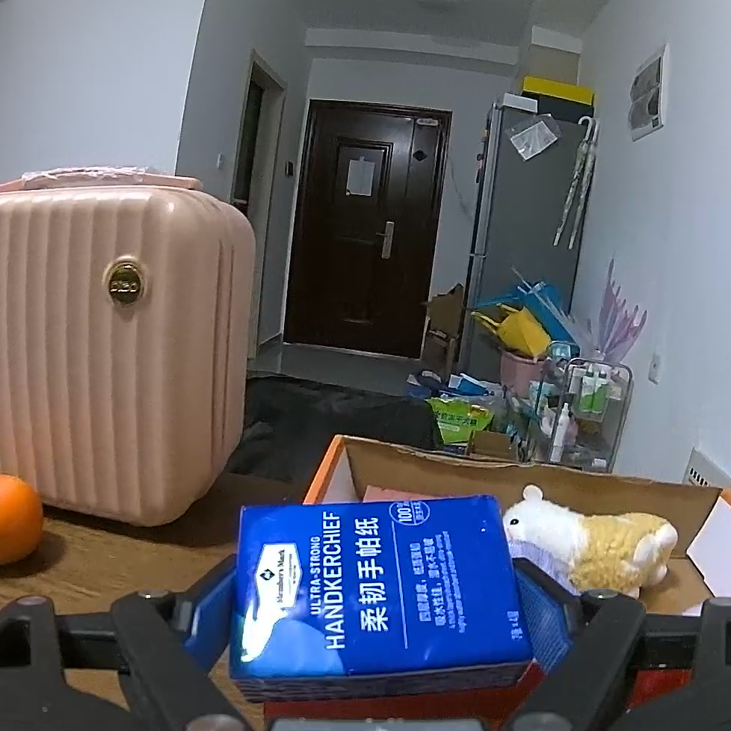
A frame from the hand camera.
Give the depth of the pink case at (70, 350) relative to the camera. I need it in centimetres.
~32.1 centimetres

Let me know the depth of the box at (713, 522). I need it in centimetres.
~40.7 centimetres

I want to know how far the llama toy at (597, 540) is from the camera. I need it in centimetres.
~34.3 centimetres

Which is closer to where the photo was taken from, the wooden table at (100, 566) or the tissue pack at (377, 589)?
The tissue pack

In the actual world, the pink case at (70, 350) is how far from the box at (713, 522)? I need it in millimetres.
~506 millimetres

